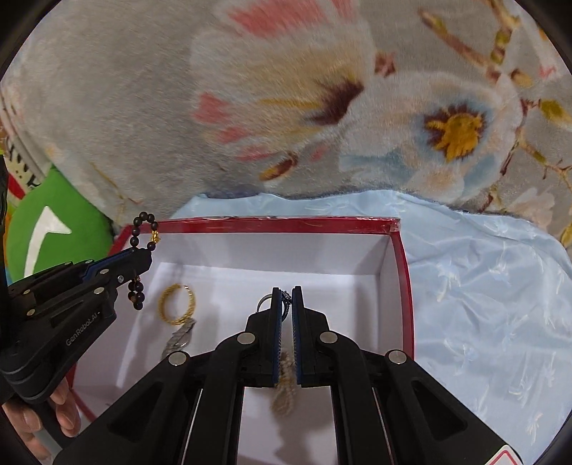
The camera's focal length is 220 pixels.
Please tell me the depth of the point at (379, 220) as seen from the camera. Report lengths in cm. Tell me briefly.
Somewhere near 16.5 centimeters.

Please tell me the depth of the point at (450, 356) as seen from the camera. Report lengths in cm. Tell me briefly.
Somewhere near 16.0 centimeters.

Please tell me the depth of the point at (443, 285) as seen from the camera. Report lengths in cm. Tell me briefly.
Somewhere near 19.1 centimeters.

